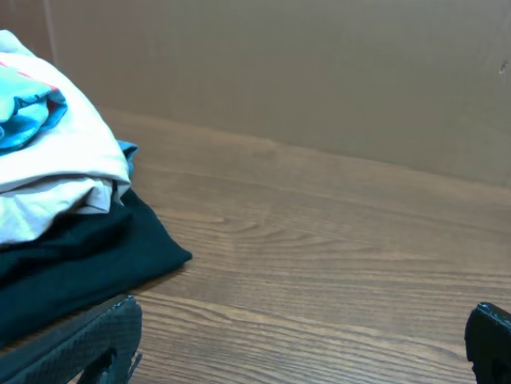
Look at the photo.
To reach the cream-white garment at (58, 176), the hand has to go left.
Compared with the jaws, the black fabric at (30, 298) is off to the left.
Only counting the approach direction, the black fabric at (30, 298) is forward of the fingertip plane by one hundred eight millimetres.
